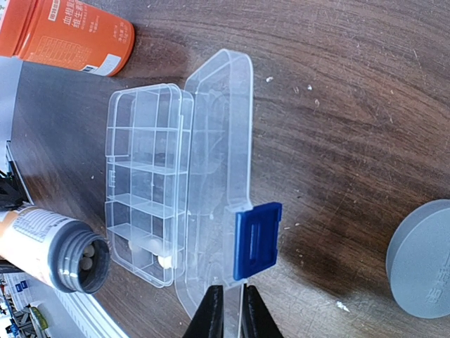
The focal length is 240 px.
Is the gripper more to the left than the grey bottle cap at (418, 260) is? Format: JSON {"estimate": true}
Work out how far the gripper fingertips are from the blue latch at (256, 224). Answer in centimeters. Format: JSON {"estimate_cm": 4}
